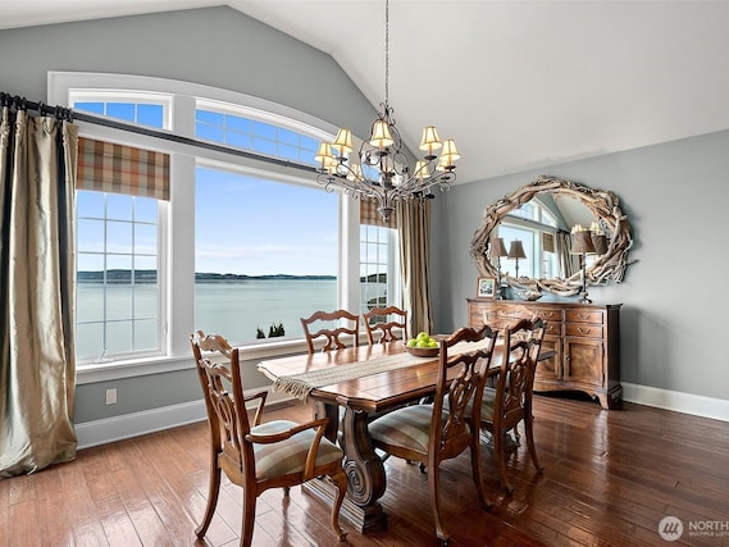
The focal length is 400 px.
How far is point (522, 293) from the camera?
5045mm

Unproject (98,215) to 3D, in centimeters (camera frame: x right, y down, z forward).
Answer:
(-220, -48, 332)

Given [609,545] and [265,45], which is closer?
[609,545]

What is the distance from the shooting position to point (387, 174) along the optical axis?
271cm

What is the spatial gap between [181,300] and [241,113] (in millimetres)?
1989

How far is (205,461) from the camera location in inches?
111

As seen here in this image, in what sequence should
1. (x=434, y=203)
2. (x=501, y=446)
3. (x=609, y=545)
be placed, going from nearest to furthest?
(x=609, y=545) → (x=501, y=446) → (x=434, y=203)

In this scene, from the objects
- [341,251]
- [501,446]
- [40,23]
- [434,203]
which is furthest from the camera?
[434,203]

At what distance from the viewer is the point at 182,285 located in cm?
364

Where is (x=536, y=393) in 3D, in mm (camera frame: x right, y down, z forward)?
(1917, 1344, 4476)

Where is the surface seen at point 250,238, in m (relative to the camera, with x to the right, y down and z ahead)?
(-1.23, -0.38, 4.35)

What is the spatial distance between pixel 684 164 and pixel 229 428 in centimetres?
464

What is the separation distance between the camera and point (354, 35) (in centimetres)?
441

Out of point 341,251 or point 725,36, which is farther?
point 341,251

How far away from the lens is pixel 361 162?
2.86 metres

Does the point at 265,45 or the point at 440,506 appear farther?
the point at 265,45

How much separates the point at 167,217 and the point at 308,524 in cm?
279

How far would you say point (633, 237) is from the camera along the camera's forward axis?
13.8 ft

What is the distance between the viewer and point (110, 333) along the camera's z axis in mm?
3368

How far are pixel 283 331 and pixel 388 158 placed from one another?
2.51 m

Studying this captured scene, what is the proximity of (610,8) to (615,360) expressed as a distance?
3262 millimetres

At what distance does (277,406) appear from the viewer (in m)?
4.06

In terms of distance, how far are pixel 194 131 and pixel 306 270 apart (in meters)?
1.87
